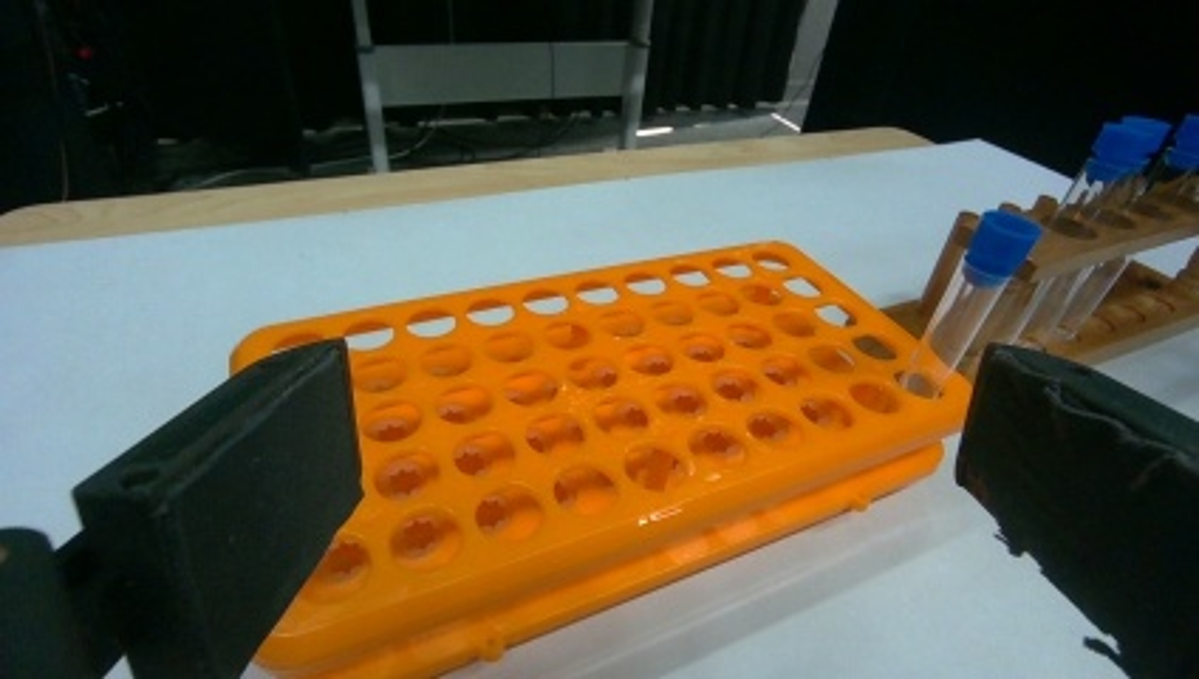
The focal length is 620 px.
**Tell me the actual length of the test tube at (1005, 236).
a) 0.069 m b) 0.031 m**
a) 0.069 m

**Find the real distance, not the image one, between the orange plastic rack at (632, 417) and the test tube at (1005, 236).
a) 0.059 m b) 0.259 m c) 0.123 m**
c) 0.123 m

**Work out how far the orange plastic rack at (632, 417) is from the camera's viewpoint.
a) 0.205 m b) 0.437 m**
a) 0.205 m

